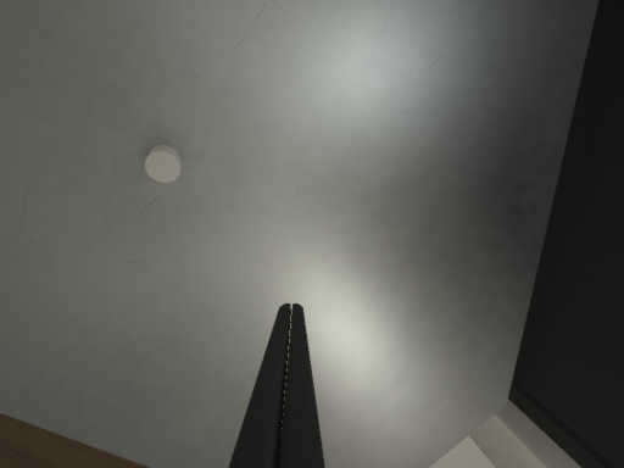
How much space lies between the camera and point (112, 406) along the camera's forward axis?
9.24 inches

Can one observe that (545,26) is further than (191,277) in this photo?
Yes

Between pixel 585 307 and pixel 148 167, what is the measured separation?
2.528ft

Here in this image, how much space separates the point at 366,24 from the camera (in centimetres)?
18.2

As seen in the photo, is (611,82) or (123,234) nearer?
(123,234)

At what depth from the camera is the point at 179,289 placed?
21.2 centimetres

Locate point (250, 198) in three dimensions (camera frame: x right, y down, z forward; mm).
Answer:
(-47, -28, 202)

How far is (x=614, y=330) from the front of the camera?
0.50 meters

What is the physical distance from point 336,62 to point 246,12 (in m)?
0.06

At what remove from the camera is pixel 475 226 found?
0.34 m

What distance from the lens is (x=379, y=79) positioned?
0.664 ft

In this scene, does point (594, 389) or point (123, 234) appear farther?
point (594, 389)

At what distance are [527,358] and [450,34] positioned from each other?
93.3cm

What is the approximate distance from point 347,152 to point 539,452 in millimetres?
1523

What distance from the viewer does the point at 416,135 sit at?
0.24 m

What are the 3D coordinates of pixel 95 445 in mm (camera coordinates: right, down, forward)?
(-202, 198, 246)

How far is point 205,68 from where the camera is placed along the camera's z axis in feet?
0.51
